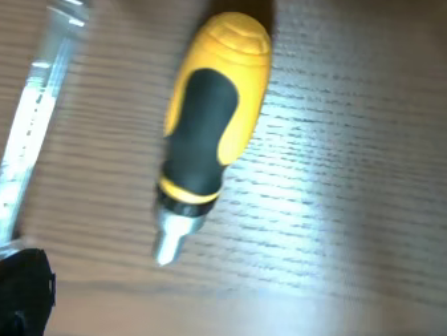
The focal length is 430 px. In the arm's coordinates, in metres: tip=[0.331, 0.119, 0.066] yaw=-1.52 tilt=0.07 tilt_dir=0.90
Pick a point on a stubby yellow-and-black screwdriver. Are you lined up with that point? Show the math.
Stubby yellow-and-black screwdriver: at (211, 110)
Spot straight below the gripper: (271, 127)
Offset right in the image ≈ -0.018 m
Offset up in the image ≈ 0.018 m
Image right, in the arm's axes = (cos(yaw), sin(yaw)) = (cos(-1.52), sin(-1.52)) = (0.051, -0.999)
Image up, in the arm's axes = (-sin(yaw), cos(yaw)) = (0.999, 0.051)
Move = offset right · image right + offset up · image up = -0.018 · (0.051, -0.999) + 0.018 · (0.999, 0.051) = (0.017, 0.019) m
Goal = tip + move = (0.331, 0.119) + (0.017, 0.019) = (0.348, 0.138) m
Length of the move = √(0.017² + 0.019²) = 0.025 m
Lined up (within 0.02 m)? 0.025 ≥ 0.02, so no
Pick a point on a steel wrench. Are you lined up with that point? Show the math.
Steel wrench: at (35, 110)
Spot straight below the gripper: (271, 127)
Offset right in the image ≈ -0.093 m
Offset up in the image ≈ 0.006 m
Image right, in the arm's axes = (cos(yaw), sin(yaw)) = (cos(-1.52), sin(-1.52)) = (0.051, -0.999)
Image up, in the arm's axes = (-sin(yaw), cos(yaw)) = (0.999, 0.051)
Move = offset right · image right + offset up · image up = -0.093 · (0.051, -0.999) + 0.006 · (0.999, 0.051) = (0.001, 0.093) m
Goal = tip + move = (0.331, 0.119) + (0.001, 0.093) = (0.332, 0.212) m
Length of the move = √(0.001² + 0.093²) = 0.093 m
Lined up (within 0.02 m)? 0.093 ≥ 0.02, so no
